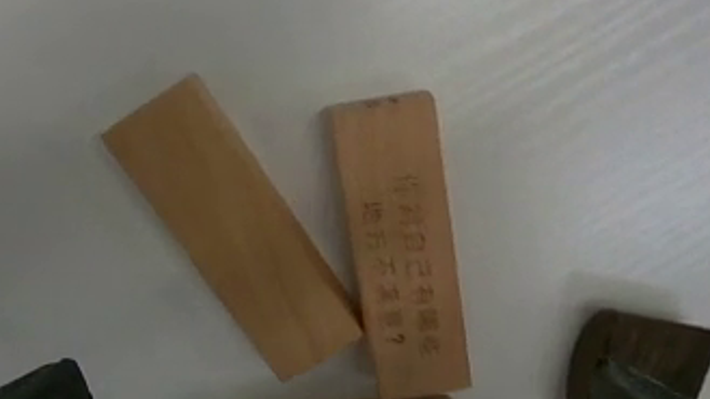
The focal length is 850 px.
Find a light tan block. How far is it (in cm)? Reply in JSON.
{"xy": [178, 147], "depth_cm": 19.2}
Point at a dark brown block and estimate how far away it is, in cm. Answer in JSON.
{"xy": [661, 348], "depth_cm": 21.5}
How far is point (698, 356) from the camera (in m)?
0.215
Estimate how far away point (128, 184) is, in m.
0.207
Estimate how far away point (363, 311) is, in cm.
20.9
